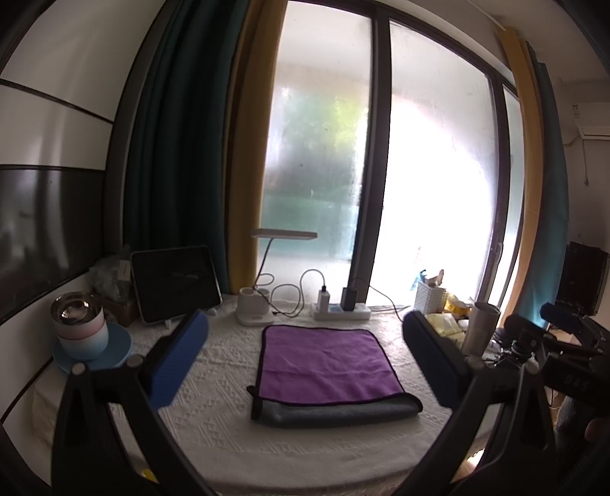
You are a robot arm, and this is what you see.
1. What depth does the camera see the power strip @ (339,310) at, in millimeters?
The power strip @ (339,310) sits about 703 millimeters away.
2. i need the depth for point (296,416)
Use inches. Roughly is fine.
The depth is 12 inches.
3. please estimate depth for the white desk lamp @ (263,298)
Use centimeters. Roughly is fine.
64 centimeters from the camera.
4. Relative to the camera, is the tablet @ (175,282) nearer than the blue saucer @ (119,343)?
No.
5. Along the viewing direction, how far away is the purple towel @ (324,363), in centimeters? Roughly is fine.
The camera is 46 centimeters from the purple towel @ (324,363).
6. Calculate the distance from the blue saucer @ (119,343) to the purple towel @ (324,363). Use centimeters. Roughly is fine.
My estimate is 44 centimeters.
